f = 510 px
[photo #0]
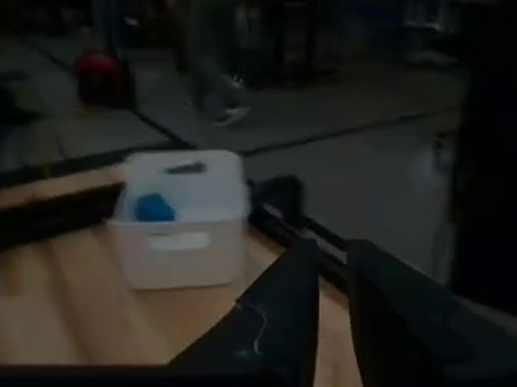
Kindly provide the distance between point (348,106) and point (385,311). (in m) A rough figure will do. 4.4
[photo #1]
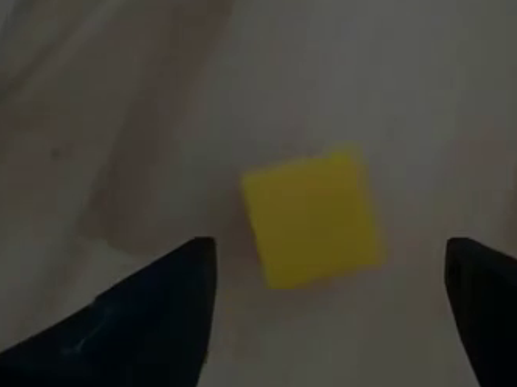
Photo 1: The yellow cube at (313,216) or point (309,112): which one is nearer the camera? yellow cube at (313,216)
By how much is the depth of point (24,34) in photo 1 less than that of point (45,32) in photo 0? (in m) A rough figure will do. 4.8
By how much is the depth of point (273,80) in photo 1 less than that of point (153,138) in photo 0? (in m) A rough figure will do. 3.3
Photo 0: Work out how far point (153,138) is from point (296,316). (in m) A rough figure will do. 3.5
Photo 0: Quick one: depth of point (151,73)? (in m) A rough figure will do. 5.2
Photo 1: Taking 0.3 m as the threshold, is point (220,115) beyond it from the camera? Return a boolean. False
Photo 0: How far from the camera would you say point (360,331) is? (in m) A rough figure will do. 0.1
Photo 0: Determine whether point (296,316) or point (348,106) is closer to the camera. point (296,316)
